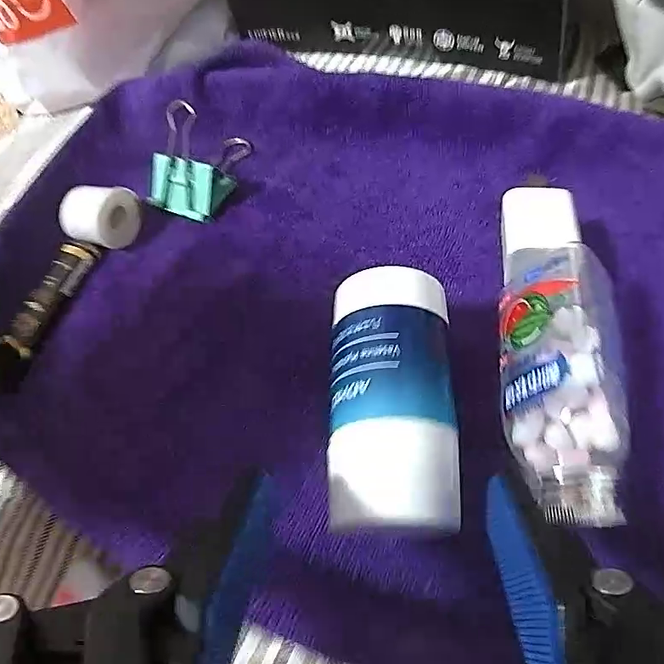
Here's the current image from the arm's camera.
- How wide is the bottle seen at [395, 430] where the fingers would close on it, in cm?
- 3.3 centimetres
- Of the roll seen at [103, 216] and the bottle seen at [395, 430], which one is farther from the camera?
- the roll
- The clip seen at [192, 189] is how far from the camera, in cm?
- 22.1 centimetres
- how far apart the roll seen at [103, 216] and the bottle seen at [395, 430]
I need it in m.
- 0.174 metres
